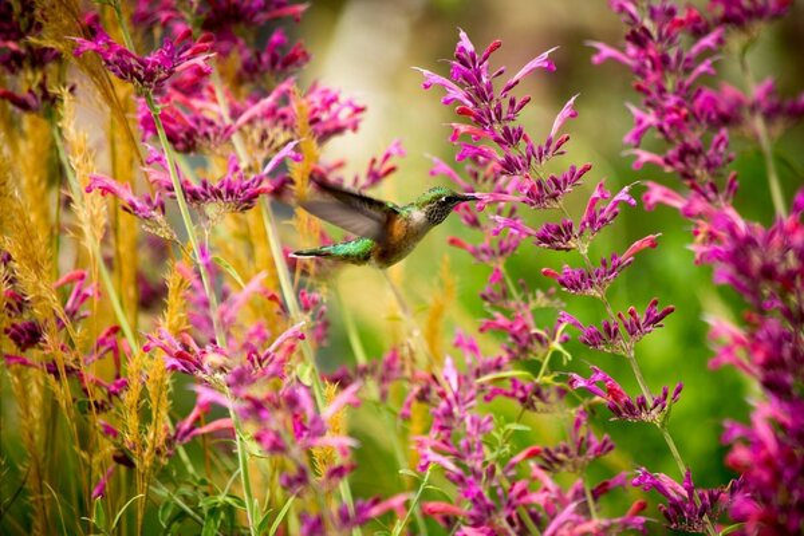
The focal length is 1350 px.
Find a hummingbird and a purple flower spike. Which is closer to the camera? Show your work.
Hummingbird: pixel (378, 223), depth: about 60.2 cm
Purple flower spike: pixel (150, 63), depth: about 53.6 cm
Compare the depths: 53.6 < 60.2
Answer: purple flower spike
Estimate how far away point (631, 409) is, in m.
0.52
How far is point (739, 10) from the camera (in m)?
0.54
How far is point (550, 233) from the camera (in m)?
0.53
